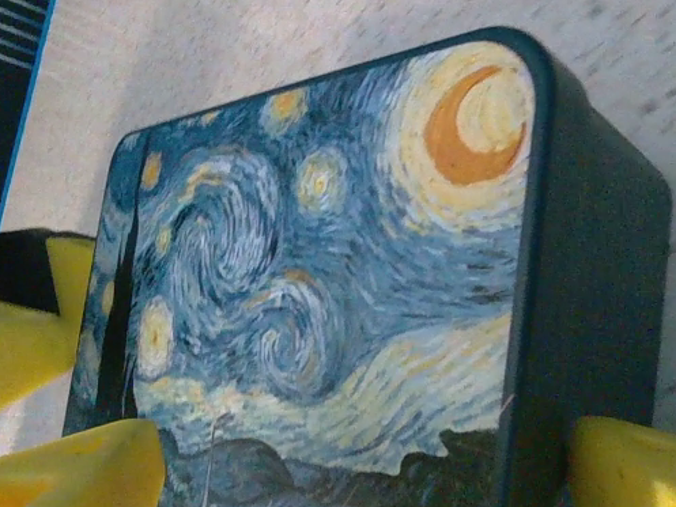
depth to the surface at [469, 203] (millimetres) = 84
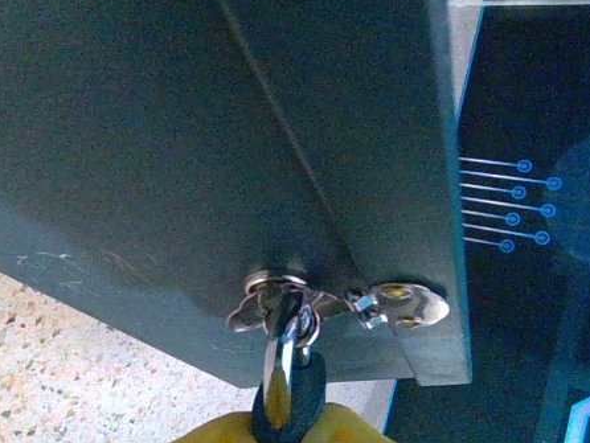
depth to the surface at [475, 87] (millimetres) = 757
